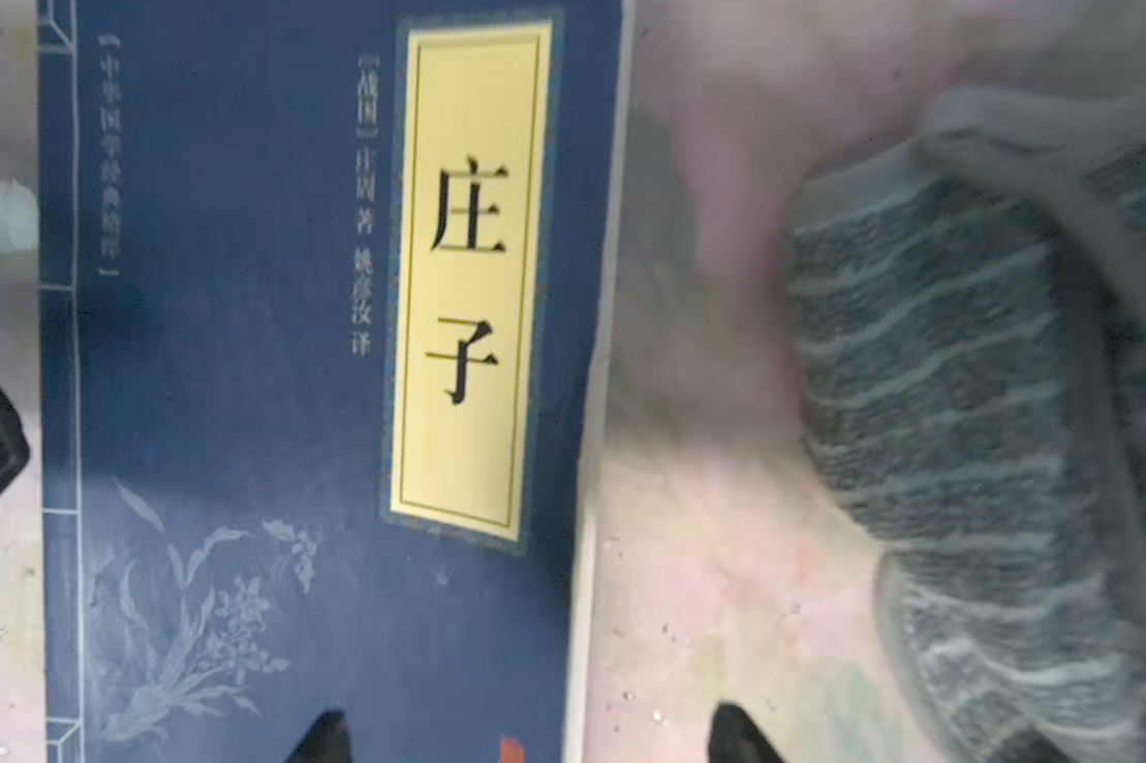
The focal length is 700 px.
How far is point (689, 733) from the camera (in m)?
0.169
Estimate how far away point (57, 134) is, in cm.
15.9
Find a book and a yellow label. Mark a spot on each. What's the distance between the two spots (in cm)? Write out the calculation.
Book: at (329, 133), depth ≈ 14.4 cm
Yellow label: at (473, 159), depth ≈ 13.4 cm
Difference across the image ≈ 3.1 cm
Depth difference = 14.4 - 13.4 = 1.0 cm
Total distance = sqrt(difference across the image^2 + depth difference^2) = sqrt(3.1^2 + 1.0^2) = 3.3 cm
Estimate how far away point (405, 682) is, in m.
0.150
